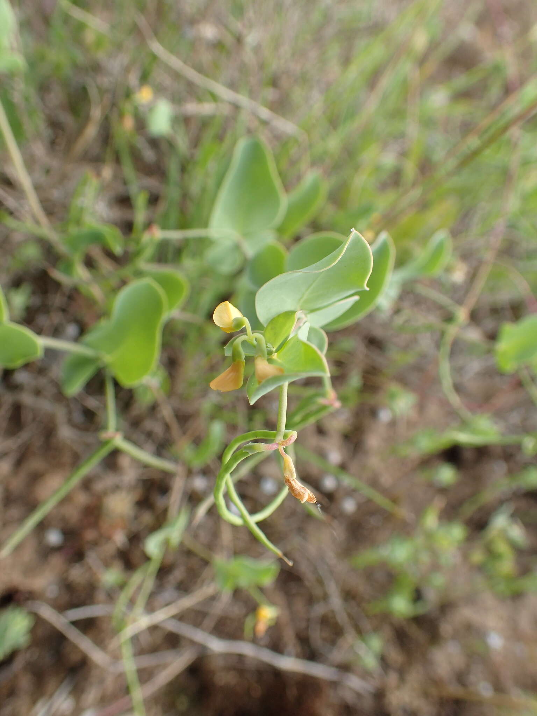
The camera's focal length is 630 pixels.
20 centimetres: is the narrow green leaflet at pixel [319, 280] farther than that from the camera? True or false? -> False
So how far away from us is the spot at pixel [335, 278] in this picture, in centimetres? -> ~10.4 centimetres
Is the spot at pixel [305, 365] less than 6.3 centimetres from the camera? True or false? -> False
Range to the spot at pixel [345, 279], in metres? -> ~0.103 metres
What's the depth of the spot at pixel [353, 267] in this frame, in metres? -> ~0.101 metres
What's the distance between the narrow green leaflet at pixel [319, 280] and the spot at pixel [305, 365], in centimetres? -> ~1.5 centimetres
